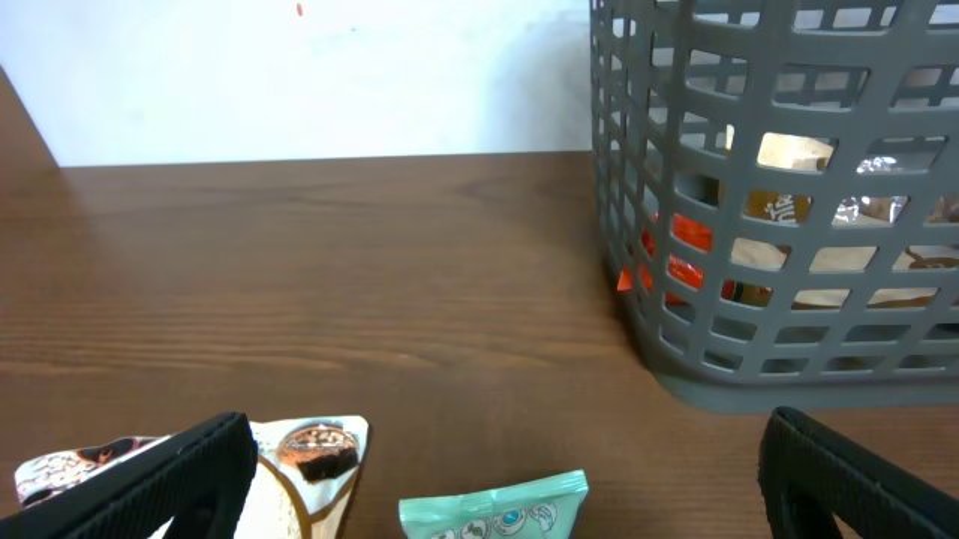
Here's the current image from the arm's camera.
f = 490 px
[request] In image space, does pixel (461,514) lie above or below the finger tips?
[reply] below
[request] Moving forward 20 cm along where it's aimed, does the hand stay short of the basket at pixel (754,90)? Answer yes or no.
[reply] no
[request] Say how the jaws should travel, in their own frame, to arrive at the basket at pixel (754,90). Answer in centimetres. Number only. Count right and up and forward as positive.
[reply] 9.1, 5.5, 10.0
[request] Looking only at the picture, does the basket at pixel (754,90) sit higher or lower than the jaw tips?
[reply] higher
